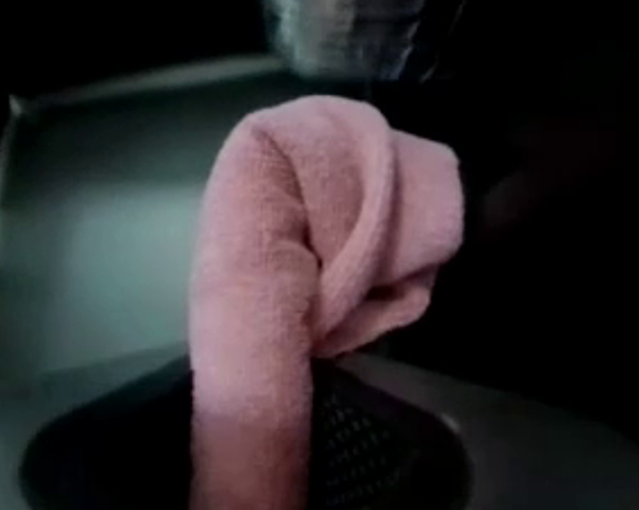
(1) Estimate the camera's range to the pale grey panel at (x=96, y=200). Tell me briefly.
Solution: It's roughly 18.1 centimetres from the lens.
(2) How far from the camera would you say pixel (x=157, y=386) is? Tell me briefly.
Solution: Close to 7.0 centimetres.
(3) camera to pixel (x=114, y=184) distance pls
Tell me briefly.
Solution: The camera is 18.3 centimetres from pixel (x=114, y=184).
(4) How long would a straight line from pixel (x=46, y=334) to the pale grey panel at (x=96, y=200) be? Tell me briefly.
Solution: ~8.8 centimetres
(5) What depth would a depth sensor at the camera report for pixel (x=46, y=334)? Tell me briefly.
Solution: Approximately 16.9 centimetres.
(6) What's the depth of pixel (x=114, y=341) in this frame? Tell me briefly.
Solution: Its depth is about 17.1 centimetres.
